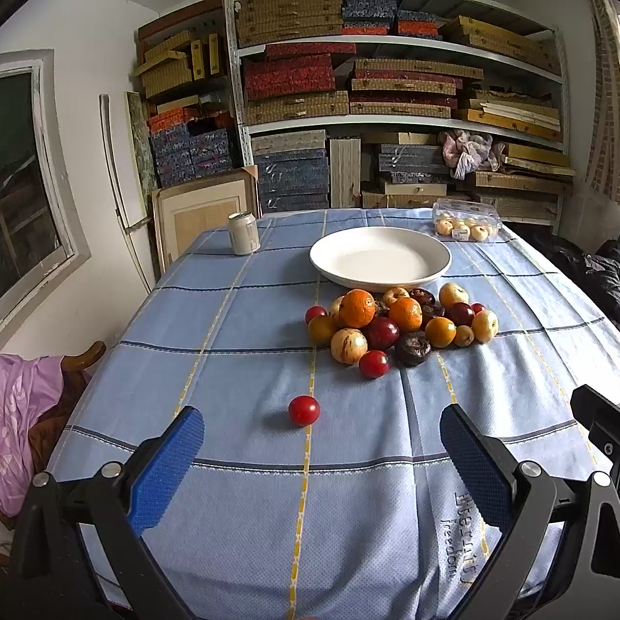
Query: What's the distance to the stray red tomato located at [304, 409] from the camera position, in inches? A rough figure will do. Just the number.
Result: 11
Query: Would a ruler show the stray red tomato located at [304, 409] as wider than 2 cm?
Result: yep
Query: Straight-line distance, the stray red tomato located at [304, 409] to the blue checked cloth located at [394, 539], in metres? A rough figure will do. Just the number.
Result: 0.15
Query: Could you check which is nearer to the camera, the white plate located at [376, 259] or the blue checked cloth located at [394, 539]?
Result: blue checked cloth
